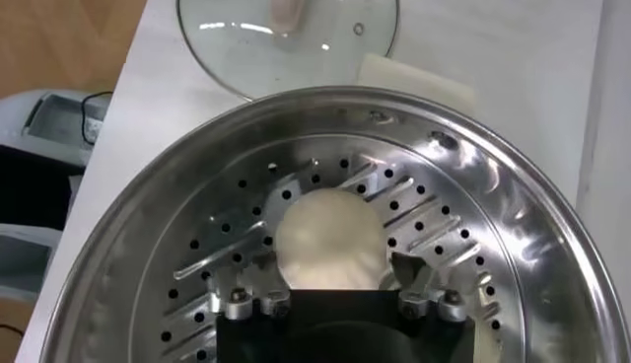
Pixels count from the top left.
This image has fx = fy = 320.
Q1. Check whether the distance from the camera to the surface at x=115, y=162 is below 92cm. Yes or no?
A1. yes

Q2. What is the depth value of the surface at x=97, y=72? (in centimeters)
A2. around 113.1cm

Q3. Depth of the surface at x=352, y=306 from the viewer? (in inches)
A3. around 6.0in

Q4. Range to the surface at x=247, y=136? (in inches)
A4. around 8.7in

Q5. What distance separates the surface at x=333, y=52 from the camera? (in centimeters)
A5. around 41.0cm

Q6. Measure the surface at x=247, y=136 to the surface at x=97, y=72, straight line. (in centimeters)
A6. around 122.5cm

